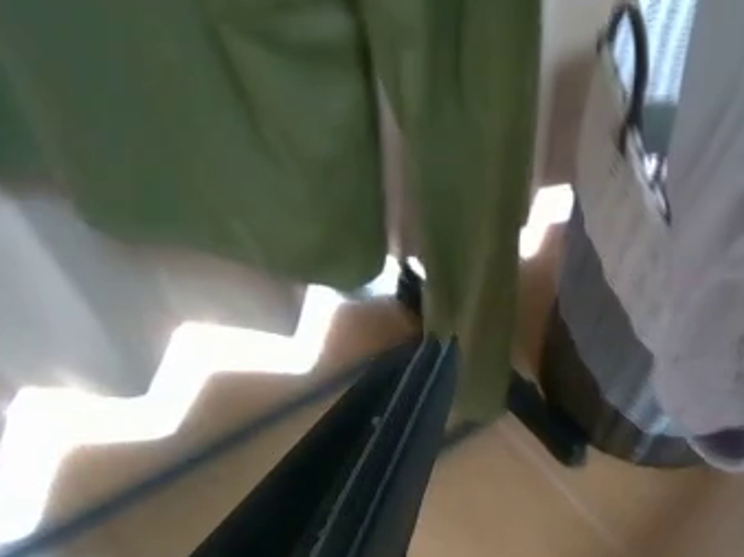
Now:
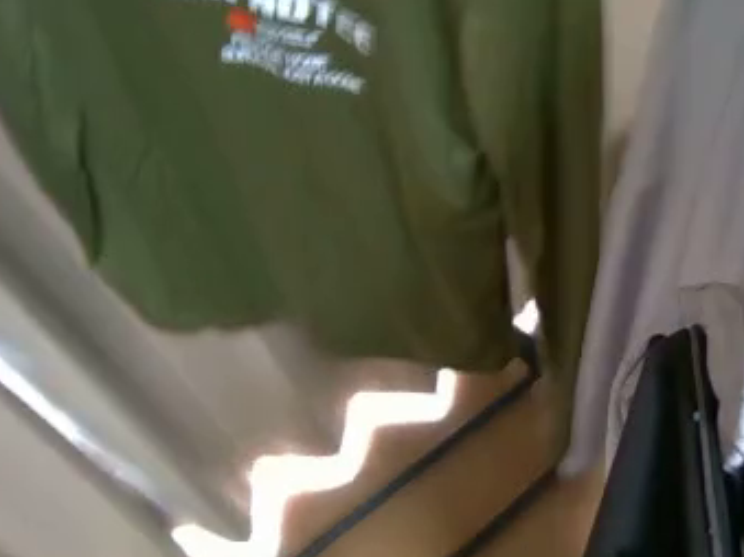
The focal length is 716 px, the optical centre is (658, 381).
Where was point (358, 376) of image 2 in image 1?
[184, 296]
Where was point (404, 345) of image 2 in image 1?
[219, 229]
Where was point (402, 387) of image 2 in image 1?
[251, 321]
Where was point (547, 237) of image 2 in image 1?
[431, 72]
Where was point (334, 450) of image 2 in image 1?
[139, 390]
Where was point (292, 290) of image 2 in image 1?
[40, 119]
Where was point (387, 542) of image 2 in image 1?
[198, 518]
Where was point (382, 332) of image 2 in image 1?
[184, 206]
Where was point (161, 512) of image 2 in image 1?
out of view
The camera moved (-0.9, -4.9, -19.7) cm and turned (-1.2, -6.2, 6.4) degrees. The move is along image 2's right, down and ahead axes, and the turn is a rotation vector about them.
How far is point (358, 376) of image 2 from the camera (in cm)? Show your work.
Same point in image 1: (184, 296)
Lens distortion: small
Corrected for the turn = (184, 296) rotated by (1.2, 6.2, -6.4) degrees = (281, 333)
Parallax in x = 281 - 358 = -77 px
Pixels from centre = 281 - 658 = -377 px
Depth = (focal length · move right - pixels from centre · move ahead) / parallax = (716 · (-0.9) - (-377) · (-19.7)) / (-77) = (-644.4 - 7426.9) / (-77) = -8071.3 / (-77) = 104.8 cm
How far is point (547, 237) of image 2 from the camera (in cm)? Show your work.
Same point in image 1: (431, 72)
Lens distortion: small
Corrected for the turn = (431, 72) rotated by (1.2, 6.2, -6.4) degrees = (479, 86)
Parallax in y = 86 - 237 = -151 px
Pixels from centre = 86 - 381 = -295 px
Depth = (focal length · move down - pixels from centre · move ahead) / parallax = (716 · (-4.9) - (-295) · (-19.7)) / (-151) = (-3508.4 - 5811.5) / (-151) = -9319.9 / (-151) = 61.7 cm
